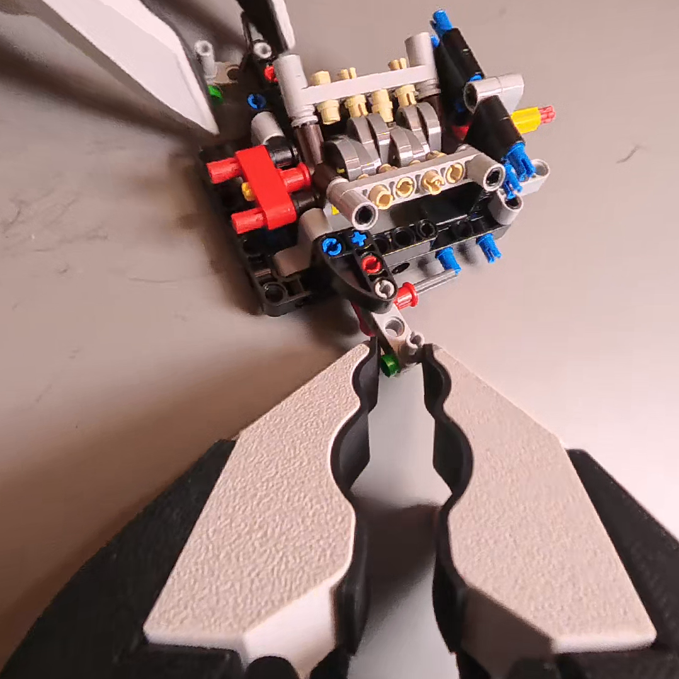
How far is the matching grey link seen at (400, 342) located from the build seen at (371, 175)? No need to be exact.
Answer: 0.05 m.
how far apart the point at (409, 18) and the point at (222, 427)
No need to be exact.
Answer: 0.17 m.
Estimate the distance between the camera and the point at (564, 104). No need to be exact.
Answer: 0.20 m.
